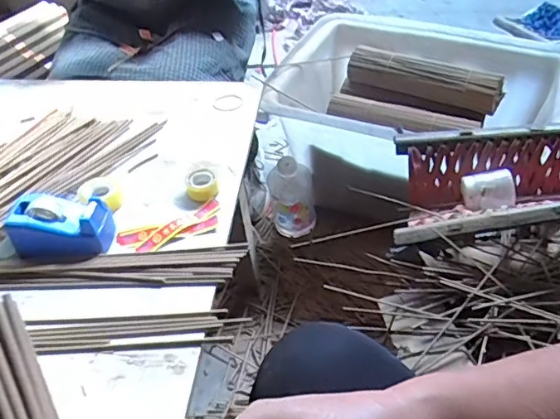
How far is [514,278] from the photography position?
717mm

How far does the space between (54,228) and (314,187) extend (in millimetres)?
660

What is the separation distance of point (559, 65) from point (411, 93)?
1.038 feet

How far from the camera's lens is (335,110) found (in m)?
1.109

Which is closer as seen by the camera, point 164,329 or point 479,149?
point 164,329

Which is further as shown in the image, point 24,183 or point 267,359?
point 24,183

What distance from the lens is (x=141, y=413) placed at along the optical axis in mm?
445

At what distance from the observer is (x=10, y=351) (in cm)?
21.6

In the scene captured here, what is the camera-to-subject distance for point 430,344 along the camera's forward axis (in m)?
0.701

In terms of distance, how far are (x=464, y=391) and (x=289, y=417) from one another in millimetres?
98

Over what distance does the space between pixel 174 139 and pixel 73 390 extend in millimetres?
362

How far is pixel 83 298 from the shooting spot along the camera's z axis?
541 millimetres

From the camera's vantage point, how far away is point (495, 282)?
0.702 m

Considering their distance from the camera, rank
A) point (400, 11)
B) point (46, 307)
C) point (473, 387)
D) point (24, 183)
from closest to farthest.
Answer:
point (473, 387) < point (46, 307) < point (24, 183) < point (400, 11)

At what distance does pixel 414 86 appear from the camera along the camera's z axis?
1080 mm

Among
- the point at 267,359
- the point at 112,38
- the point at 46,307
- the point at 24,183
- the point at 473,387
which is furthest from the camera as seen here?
the point at 112,38

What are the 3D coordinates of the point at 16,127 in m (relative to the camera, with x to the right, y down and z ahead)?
(-0.382, -0.119, 0.764)

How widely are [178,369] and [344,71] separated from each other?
855 mm

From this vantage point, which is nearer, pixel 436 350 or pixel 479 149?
pixel 436 350

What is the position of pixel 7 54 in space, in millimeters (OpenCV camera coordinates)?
(-603, -344, 1161)

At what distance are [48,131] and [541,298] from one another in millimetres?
716

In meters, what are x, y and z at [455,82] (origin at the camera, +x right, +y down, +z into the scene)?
(0.360, -0.261, 1.056)

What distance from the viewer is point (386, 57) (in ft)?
3.630
